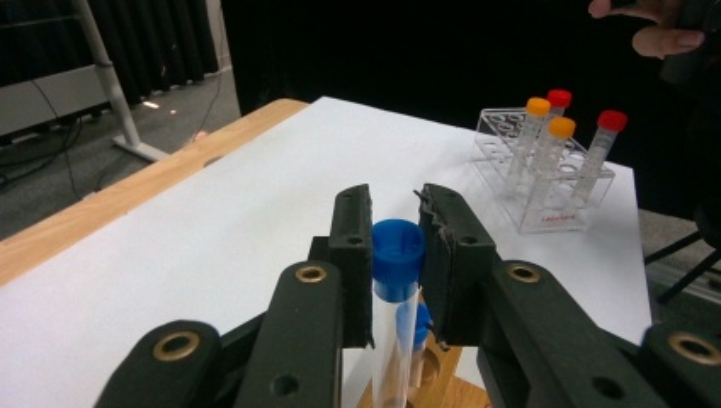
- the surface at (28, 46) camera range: 63.0 inches
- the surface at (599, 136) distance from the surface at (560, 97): 2.1 inches
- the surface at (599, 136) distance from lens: 13.5 inches
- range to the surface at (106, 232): 14.7 inches
